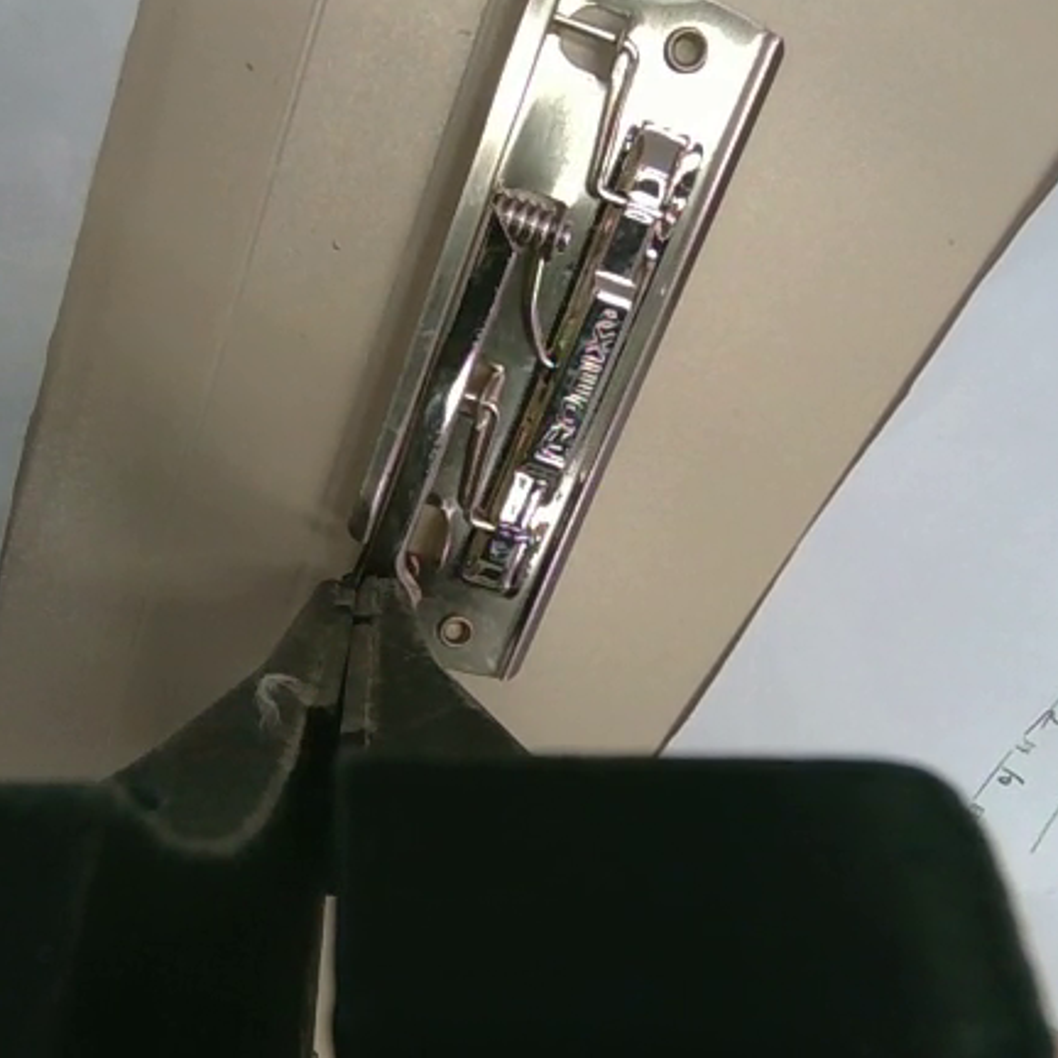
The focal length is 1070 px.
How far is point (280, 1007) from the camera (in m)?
0.063
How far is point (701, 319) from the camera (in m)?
0.148
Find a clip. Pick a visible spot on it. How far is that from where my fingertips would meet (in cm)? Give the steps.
Where the fingertips would meet: pixel (354, 607), depth ≈ 14.9 cm
Clip: pixel (635, 72), depth ≈ 13.4 cm
Ahead = object depth − fingertip depth = 13.4 − 14.9 = -1.5 cm
Right of the fingertips ≈ 3.6 cm
Down from the fingertips ≈ -6.9 cm
Straight-line distance = √(ahead² + right² + down²) = √((-1.5)² + 3.6² + (-6.9)²) = 7.9 cm
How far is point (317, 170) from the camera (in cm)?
13.5
